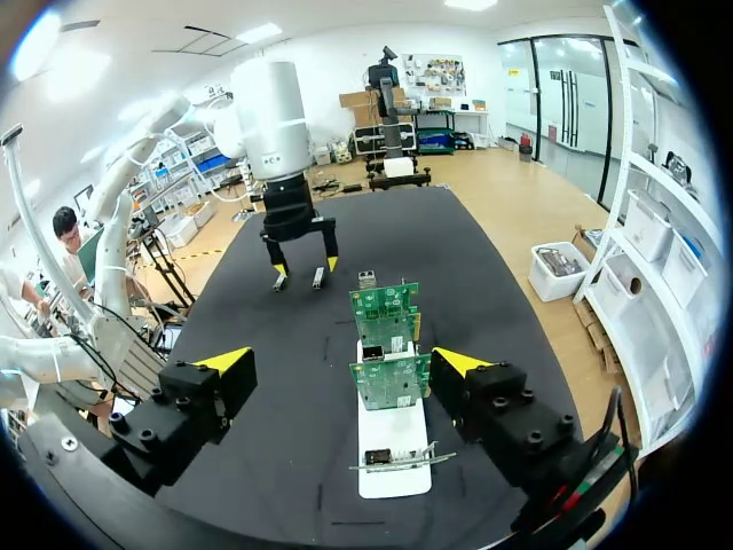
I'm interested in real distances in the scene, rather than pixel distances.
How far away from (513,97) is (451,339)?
4.677m

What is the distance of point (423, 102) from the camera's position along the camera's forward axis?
3018mm

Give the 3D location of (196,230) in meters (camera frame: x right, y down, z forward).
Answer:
(-2.077, -0.488, 2.739)

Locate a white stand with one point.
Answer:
(395, 484)

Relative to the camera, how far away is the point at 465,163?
9.395 ft

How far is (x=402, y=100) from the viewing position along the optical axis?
2.503 m

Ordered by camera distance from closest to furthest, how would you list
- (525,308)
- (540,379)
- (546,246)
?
(540,379) < (525,308) < (546,246)

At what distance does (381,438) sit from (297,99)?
0.456 metres

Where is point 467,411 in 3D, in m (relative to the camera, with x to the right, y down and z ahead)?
(0.039, 0.048, 0.063)

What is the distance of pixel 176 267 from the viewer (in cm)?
217.2

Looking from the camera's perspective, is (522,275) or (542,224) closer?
(522,275)

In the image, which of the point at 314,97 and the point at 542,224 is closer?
the point at 542,224

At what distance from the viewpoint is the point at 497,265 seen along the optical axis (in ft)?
1.343

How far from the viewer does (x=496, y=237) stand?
5.233ft

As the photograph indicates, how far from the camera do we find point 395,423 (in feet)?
0.779

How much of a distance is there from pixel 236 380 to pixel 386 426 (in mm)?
227

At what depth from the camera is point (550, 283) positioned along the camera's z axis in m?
1.009

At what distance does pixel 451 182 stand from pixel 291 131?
2.543 metres
